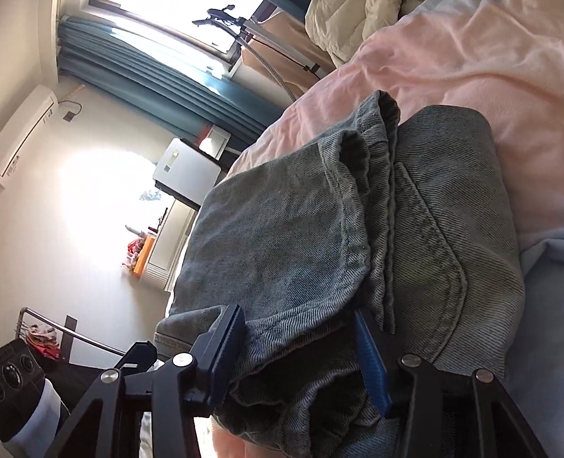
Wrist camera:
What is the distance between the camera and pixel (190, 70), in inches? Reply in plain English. The range from the camera to pixel (190, 70) is 53.7 in.
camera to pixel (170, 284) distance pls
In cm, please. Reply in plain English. In this image, the depth of pixel (170, 284) is roughly 130.0 cm.
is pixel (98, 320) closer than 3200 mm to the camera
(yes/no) Yes
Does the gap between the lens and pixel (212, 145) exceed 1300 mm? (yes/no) Yes
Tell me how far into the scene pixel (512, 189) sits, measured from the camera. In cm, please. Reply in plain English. The depth of pixel (512, 189) is 10.4 cm.
